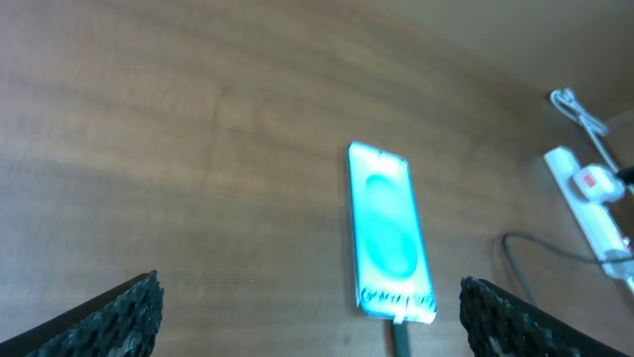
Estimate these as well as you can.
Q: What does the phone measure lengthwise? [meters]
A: about 0.150 meters
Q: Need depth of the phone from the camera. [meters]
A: about 0.238 meters
